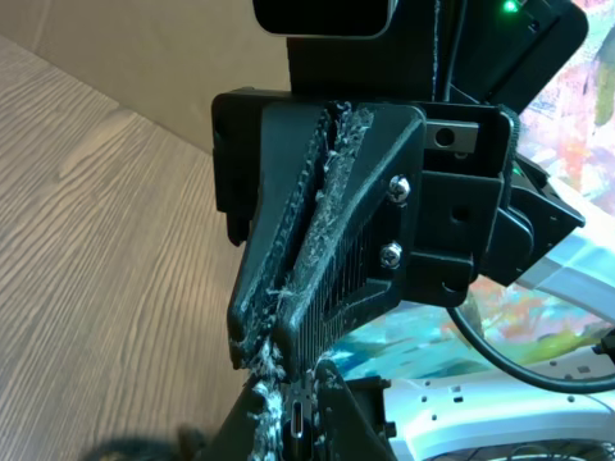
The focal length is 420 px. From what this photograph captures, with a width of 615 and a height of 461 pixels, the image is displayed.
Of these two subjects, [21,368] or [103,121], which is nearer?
[21,368]

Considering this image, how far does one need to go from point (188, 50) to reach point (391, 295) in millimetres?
689

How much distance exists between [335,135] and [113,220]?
51.9cm

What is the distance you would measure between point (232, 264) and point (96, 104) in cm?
37.0

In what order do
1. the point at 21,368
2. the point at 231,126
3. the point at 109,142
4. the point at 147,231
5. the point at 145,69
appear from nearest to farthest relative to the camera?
the point at 231,126
the point at 21,368
the point at 147,231
the point at 109,142
the point at 145,69

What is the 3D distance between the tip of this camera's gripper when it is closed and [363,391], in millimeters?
339

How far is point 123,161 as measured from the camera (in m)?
0.657

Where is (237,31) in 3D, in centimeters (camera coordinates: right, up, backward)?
(-11.5, 32.8, -68.3)

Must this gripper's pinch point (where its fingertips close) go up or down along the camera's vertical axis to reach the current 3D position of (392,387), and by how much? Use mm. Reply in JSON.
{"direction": "down", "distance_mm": 119}

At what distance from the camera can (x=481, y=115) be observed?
0.453 feet

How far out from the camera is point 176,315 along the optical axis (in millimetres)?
527

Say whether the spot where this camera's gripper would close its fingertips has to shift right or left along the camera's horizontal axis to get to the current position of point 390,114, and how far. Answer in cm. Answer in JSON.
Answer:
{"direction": "right", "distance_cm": 2.6}

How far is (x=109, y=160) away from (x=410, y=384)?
537mm

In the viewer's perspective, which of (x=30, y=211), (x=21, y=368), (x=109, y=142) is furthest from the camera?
(x=109, y=142)

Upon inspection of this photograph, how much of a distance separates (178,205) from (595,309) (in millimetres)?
570

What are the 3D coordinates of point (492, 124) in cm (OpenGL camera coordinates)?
(6.1, 3.5, -13.8)

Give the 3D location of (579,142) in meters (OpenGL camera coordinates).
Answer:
(0.548, 0.177, -0.836)

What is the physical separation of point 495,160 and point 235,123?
90 millimetres

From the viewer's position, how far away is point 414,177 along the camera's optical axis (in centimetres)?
12.6

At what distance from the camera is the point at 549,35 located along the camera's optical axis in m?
0.184

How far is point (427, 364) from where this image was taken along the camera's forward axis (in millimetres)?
1301

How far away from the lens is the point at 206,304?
0.571m

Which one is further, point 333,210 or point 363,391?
point 363,391

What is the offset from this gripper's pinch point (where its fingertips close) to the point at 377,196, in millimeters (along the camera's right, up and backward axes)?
(20, 43, -16)

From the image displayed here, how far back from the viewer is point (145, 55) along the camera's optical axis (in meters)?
0.705

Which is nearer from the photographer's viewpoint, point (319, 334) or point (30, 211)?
point (319, 334)

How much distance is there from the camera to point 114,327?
0.466m
